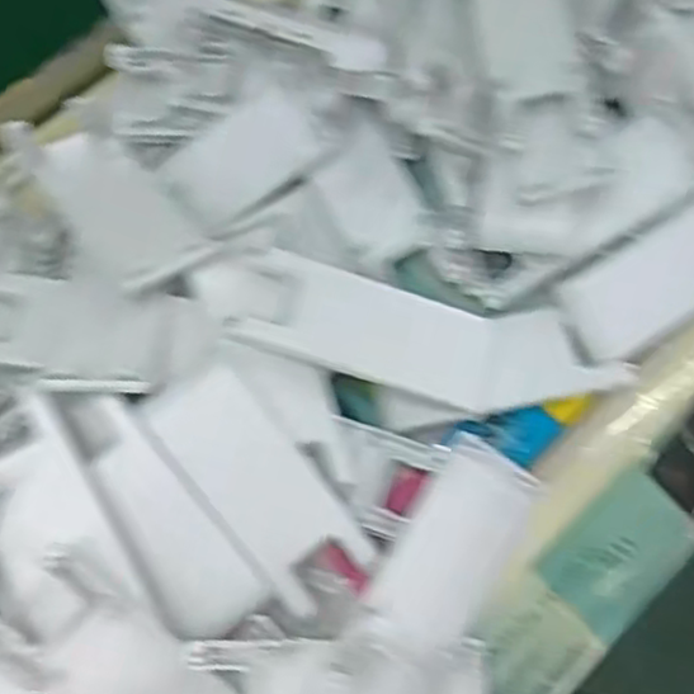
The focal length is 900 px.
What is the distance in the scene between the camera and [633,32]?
36.1 cm

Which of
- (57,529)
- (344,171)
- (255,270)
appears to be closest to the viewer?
(57,529)

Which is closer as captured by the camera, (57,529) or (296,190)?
(57,529)

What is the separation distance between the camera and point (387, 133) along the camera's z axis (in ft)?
1.28

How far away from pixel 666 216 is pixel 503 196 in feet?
0.22

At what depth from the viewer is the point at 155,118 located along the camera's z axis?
1.244ft

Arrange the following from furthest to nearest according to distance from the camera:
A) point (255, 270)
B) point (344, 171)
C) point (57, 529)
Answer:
point (344, 171)
point (255, 270)
point (57, 529)

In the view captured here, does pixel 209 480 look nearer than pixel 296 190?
Yes

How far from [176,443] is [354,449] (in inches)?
2.65

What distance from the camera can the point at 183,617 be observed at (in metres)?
0.33

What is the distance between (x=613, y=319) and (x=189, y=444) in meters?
0.17

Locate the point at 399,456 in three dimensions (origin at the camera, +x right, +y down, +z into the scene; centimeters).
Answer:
(2.0, 4.3, 35.2)

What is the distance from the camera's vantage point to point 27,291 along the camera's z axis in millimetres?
356

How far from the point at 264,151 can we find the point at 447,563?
18.4 centimetres

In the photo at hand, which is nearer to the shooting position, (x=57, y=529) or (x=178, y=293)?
(x=57, y=529)

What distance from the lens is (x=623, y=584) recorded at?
0.34 meters

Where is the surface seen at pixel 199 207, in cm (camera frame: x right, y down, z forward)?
(-6.1, -5.8, 37.8)

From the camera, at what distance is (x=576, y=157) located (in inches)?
14.22

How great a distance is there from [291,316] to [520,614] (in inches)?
5.56

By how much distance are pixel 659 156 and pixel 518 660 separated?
203 mm

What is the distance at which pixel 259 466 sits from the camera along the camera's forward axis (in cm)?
33.4

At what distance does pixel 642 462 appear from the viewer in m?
0.35

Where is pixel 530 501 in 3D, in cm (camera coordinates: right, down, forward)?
(7.1, 5.9, 34.5)
